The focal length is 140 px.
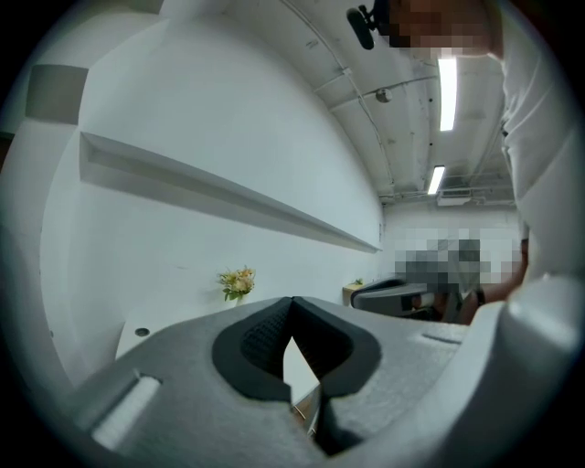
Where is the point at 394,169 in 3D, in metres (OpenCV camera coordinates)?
(2.509, -1.564, 2.792)

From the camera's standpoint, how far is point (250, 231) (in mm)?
855

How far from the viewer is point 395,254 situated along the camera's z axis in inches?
154.86

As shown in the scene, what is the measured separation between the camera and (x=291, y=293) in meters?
1.11

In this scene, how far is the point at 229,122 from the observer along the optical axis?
573 mm

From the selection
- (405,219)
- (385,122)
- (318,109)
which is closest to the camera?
(318,109)

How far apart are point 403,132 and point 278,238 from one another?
2.89 metres

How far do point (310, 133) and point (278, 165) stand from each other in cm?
63.7

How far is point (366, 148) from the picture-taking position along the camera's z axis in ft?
7.21

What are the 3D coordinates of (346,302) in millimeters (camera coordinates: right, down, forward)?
(909, 1174, 2098)

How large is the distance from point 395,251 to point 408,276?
4990 mm

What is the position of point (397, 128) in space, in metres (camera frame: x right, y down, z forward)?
(1.823, -1.829, 1.725)

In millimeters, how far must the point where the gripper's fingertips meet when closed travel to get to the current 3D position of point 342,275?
2017

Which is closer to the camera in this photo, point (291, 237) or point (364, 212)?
point (291, 237)

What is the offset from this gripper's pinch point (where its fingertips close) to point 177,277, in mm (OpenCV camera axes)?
(-565, 164, 428)

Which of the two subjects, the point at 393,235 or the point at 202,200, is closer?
the point at 202,200

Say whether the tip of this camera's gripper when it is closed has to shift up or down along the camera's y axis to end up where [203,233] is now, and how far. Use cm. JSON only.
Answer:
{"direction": "up", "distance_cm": 4.9}

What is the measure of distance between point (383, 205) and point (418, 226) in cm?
140.1

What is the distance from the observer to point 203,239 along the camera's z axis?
643 mm

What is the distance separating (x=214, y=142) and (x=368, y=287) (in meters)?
0.78

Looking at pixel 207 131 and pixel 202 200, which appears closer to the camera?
pixel 207 131

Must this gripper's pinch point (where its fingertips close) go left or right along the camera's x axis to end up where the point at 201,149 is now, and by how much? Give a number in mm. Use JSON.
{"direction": "left", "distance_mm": 409}

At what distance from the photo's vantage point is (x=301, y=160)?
1.01 meters

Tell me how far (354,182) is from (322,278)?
60.78 inches

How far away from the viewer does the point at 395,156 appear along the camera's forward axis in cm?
239.4

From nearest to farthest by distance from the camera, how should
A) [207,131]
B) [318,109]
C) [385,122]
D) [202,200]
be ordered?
[207,131] < [202,200] < [318,109] < [385,122]

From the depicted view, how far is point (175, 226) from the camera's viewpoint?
54.0 centimetres
